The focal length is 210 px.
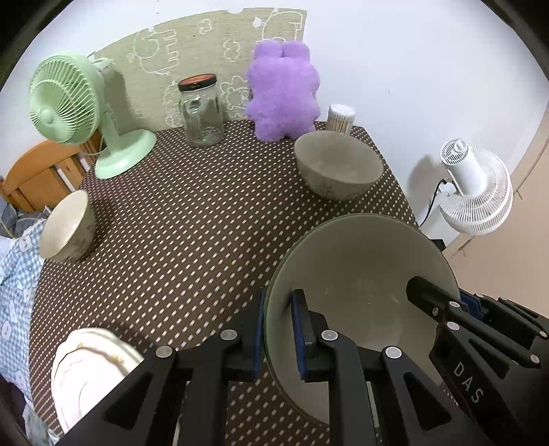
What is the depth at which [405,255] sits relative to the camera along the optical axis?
0.122m

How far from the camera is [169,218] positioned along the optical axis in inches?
10.88

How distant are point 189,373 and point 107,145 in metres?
0.510

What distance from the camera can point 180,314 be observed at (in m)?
0.208

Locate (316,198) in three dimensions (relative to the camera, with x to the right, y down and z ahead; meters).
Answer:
(0.058, -0.060, 0.305)

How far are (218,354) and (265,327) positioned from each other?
0.029m

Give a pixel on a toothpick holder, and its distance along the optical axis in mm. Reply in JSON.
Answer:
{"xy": [340, 118], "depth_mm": 352}

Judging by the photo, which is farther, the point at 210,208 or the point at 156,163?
the point at 156,163

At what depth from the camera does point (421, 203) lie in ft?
2.456

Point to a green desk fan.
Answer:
[69, 106]

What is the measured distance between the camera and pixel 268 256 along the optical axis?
252 millimetres

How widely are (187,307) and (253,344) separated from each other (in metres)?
0.170

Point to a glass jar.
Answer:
[202, 110]

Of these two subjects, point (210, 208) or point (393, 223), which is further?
point (210, 208)

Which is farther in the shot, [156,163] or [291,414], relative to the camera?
[156,163]

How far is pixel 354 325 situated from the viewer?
13.3 centimetres

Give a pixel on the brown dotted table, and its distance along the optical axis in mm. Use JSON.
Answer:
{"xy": [192, 220], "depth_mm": 276}

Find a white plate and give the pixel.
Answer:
(89,371)

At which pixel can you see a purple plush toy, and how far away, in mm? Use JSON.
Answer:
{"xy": [283, 89], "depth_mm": 303}

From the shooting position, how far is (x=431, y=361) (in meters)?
0.091

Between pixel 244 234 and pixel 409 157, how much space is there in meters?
0.604

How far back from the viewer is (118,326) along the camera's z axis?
0.189m

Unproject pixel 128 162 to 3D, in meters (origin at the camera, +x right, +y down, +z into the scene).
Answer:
(-0.313, -0.162, 0.339)
